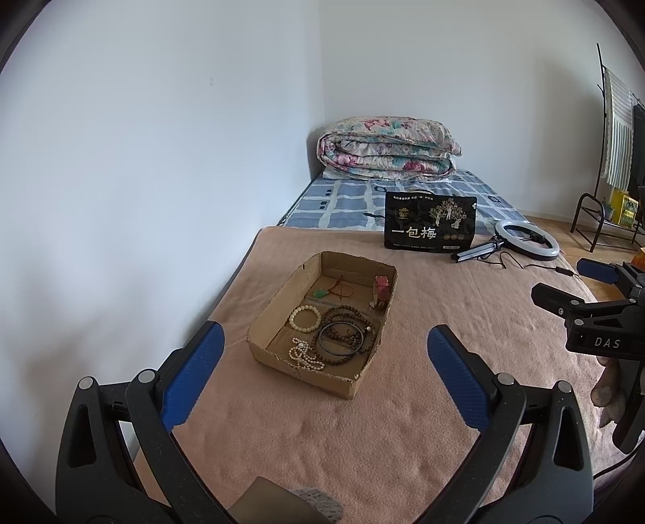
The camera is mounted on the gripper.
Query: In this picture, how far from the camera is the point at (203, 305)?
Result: approx. 0.459 m
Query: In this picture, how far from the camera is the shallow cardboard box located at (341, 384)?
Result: approx. 0.275 m
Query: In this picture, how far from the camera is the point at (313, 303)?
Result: approx. 0.465 m
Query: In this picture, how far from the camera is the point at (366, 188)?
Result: approx. 1.097 m
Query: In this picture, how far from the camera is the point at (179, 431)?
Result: approx. 0.242 m
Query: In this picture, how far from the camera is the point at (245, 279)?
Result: approx. 0.544 m
